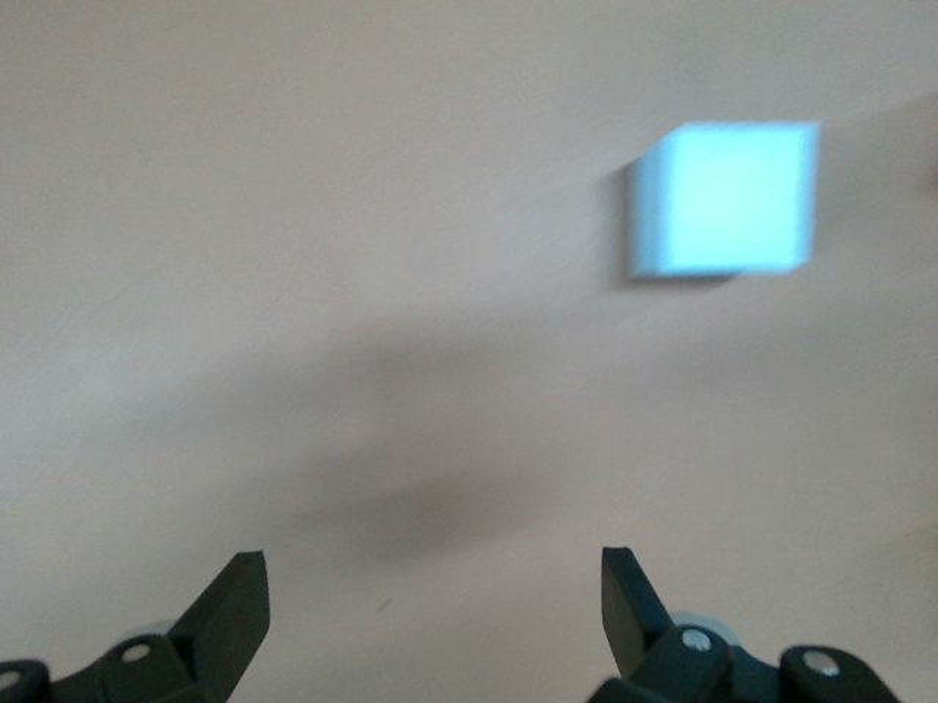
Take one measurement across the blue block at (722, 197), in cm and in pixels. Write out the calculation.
True size ≈ 6.6 cm
Opposite edges: (722, 123), (722, 276)
Size in pixels = 276 - 123 = 153 px
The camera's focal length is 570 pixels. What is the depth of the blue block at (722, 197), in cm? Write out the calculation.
Distance from the camera = focal length · true size / size in pixels = 570 · 6.6 / 153 = 24.6 cm
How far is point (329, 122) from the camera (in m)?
0.302
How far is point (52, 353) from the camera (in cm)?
31.9
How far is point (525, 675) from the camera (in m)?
0.333
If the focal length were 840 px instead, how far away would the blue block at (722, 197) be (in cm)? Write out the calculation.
Distance from the camera = focal length · true size / size in pixels = 840 · 6.6 / 153 = 36.2 cm
